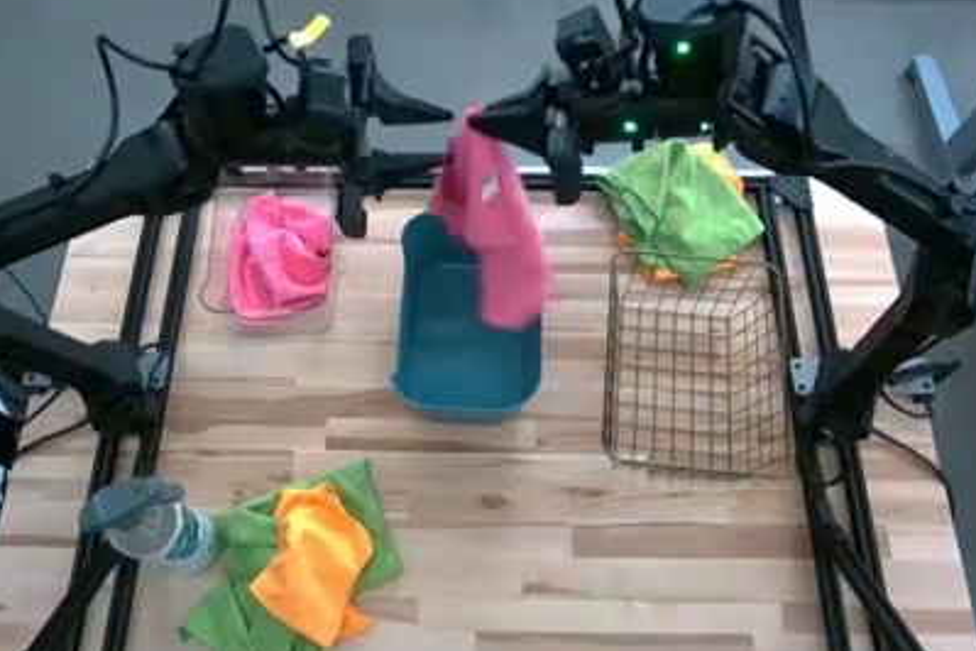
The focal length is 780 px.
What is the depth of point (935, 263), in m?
0.649
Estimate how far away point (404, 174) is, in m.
0.706
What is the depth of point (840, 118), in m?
0.597
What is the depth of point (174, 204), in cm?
67.9
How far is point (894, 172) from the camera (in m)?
0.609
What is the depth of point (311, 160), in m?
0.692
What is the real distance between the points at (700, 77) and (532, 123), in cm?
14.3
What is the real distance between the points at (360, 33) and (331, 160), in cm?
11.8
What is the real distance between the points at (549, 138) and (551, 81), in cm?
9.1
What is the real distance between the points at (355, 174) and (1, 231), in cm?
29.7
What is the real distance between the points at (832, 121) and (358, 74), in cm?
40.4
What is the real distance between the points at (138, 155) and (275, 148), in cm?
11.6
